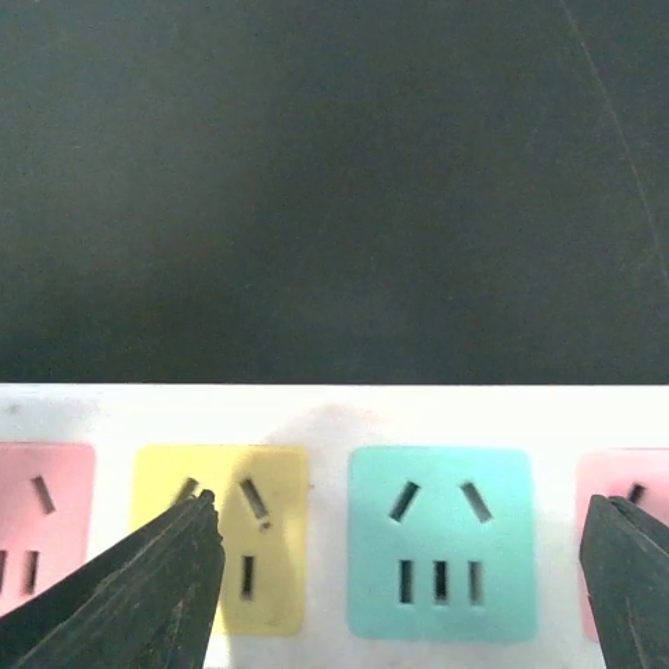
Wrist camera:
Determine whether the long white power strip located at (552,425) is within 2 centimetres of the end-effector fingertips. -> nope
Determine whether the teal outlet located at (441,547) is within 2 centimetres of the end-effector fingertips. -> yep
